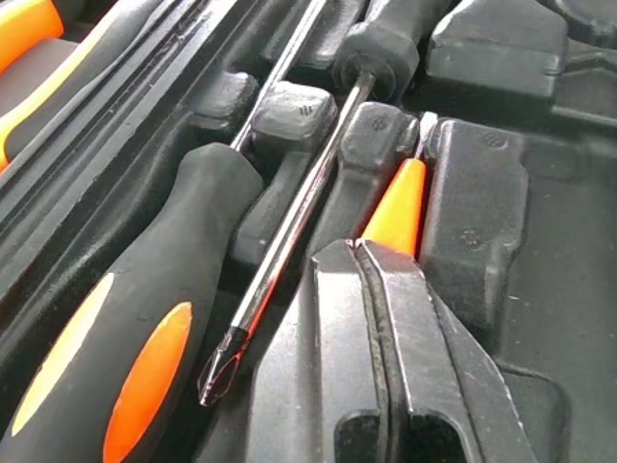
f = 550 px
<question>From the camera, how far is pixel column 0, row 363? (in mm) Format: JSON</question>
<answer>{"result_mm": 95}</answer>
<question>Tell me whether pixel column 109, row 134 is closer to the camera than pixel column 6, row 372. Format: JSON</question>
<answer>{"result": false}</answer>
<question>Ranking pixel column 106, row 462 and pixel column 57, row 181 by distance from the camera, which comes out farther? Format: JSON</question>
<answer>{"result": "pixel column 57, row 181"}</answer>
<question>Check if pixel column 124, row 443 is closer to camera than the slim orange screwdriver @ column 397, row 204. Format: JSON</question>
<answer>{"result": true}</answer>
